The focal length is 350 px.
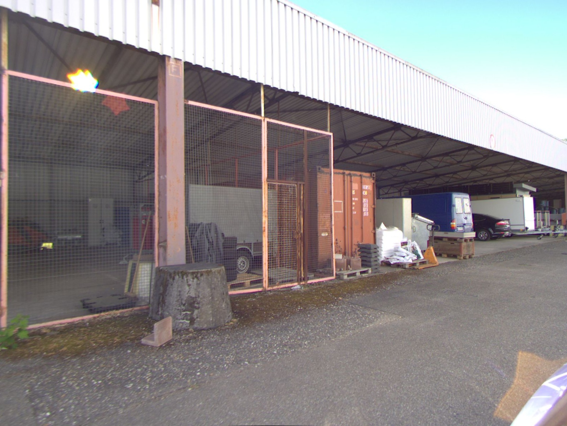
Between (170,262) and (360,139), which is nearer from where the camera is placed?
(170,262)

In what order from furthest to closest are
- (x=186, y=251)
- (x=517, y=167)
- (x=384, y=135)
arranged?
1. (x=517, y=167)
2. (x=384, y=135)
3. (x=186, y=251)

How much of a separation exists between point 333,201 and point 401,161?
17.6 metres

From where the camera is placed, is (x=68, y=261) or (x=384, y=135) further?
(x=384, y=135)

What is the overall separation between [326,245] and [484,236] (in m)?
14.3

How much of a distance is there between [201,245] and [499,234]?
58.2 ft

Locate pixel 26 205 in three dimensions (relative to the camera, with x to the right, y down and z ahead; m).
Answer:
(-11.75, -0.31, 15.71)

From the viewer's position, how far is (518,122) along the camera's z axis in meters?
15.9

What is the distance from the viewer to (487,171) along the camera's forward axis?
103ft

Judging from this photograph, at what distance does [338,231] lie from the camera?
9.29 metres

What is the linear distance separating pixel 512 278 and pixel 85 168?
18043mm

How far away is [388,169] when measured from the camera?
2668 centimetres

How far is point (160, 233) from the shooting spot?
221 inches

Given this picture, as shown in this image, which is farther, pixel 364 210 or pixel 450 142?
pixel 450 142

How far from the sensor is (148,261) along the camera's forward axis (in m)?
5.69

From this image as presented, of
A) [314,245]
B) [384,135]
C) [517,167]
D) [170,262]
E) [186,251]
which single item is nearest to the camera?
[170,262]

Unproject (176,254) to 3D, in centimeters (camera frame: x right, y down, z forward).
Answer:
(-168, 62, 545)

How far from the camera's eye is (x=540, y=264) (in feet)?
33.7

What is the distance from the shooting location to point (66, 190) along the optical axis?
16748mm

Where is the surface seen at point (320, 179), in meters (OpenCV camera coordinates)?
(0.91, -0.81, 8.81)

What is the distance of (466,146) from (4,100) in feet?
70.1

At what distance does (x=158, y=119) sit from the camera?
5.63m

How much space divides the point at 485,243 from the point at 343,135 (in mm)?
8242
